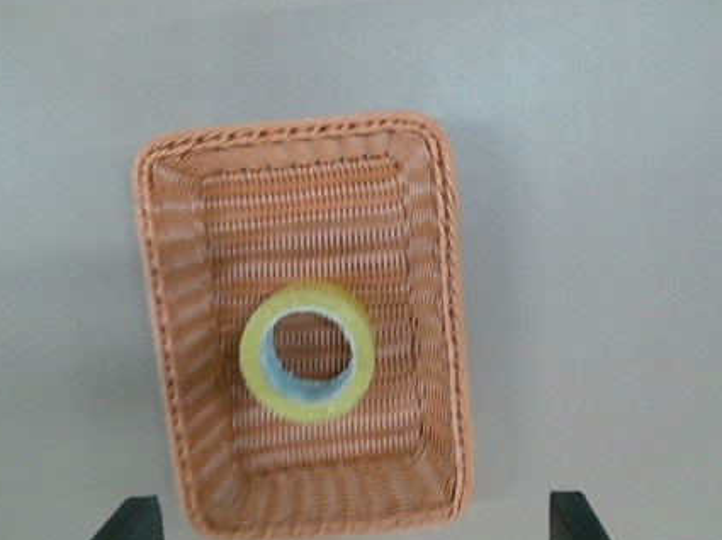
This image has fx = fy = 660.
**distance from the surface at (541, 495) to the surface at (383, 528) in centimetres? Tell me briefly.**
It comes to 16 centimetres.

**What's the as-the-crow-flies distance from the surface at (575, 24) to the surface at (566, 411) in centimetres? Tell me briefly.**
~34 centimetres

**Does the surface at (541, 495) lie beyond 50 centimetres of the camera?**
yes

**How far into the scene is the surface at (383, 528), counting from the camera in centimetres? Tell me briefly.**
About 55 centimetres.

